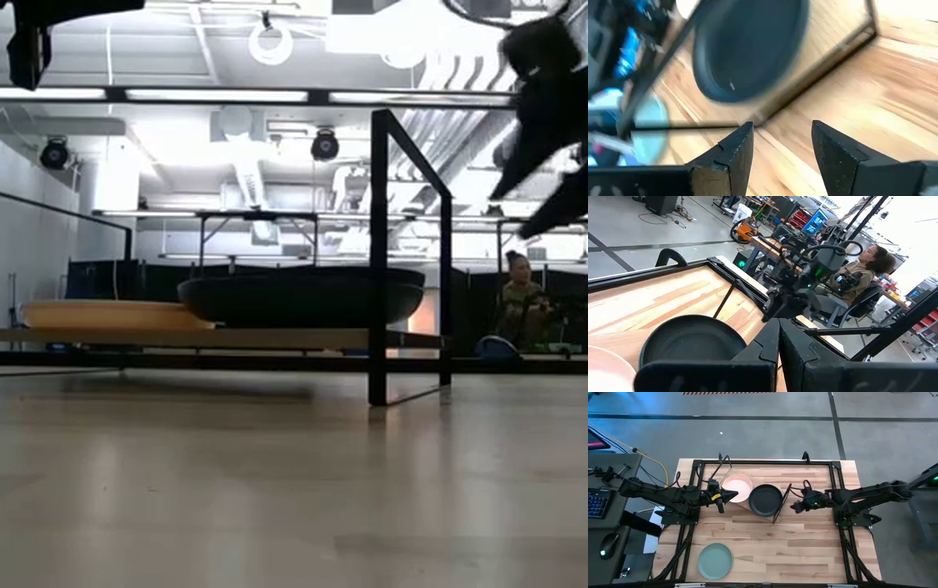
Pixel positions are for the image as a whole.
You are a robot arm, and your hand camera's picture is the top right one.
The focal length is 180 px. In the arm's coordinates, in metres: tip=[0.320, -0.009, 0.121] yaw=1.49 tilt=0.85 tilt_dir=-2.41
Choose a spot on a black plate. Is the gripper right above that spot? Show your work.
Black plate: pixel (746, 54)
Where the gripper would land: (847, 130)
Offset right in the picture ≈ -0.101 m
Offset up in the picture ≈ 0.099 m
Picture right, in the arm's axes = (cos(yaw), sin(yaw)) = (cos(1.49), sin(1.49)) = (0.081, 0.997)
Picture up, in the arm's axes = (-sin(yaw), cos(yaw)) = (-0.997, 0.081)
Move = offset right × picture right + offset up × picture up = -0.101 × (0.081, 0.997) + 0.099 × (-0.997, 0.081) = (-0.107, -0.093) m
Goal = tip + move = (0.320, -0.009) + (-0.107, -0.093) = (0.213, -0.102) m
Distance to move = √((-0.107)² + (-0.093)²) = 0.142 m
Lined up (within 0.02 m)? 0.142 ≥ 0.02, so no
